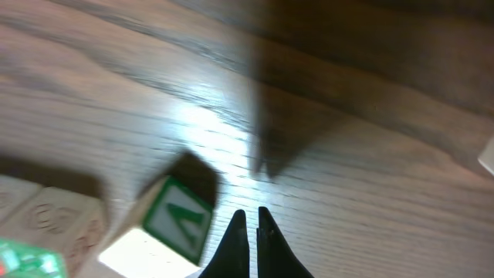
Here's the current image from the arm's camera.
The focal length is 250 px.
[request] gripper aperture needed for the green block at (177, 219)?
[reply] 26 mm
